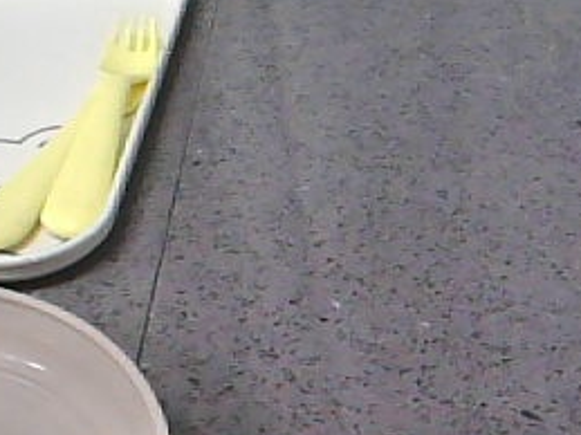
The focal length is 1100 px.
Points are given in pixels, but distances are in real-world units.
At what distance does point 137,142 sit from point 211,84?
0.074 m

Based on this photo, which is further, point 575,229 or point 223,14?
point 223,14

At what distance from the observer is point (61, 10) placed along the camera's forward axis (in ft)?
1.893

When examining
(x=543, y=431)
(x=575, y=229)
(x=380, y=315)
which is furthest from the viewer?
(x=575, y=229)

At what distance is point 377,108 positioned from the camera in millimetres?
486

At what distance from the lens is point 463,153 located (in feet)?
1.485

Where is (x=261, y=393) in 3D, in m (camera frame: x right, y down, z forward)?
(-0.009, 0.055, 0.344)

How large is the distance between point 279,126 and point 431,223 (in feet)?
0.314

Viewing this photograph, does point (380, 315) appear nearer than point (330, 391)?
No

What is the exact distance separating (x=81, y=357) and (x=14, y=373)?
0.029 meters

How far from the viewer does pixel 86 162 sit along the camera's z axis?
43.8 cm

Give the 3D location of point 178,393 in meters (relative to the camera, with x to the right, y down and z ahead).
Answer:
(-0.035, 0.055, 0.346)

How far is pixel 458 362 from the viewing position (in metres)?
0.349

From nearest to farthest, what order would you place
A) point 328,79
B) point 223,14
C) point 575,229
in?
point 575,229, point 328,79, point 223,14

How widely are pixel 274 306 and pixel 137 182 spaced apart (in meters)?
0.098

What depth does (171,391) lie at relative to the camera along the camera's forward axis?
0.348m

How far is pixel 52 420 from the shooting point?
0.337 meters

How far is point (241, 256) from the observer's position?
0.404 metres

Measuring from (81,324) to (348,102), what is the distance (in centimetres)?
20.2

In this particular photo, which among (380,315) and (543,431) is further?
(380,315)

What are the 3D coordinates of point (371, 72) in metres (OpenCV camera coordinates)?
(0.037, -0.067, 0.514)

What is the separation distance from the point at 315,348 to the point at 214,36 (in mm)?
237

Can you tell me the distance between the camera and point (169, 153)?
465 millimetres
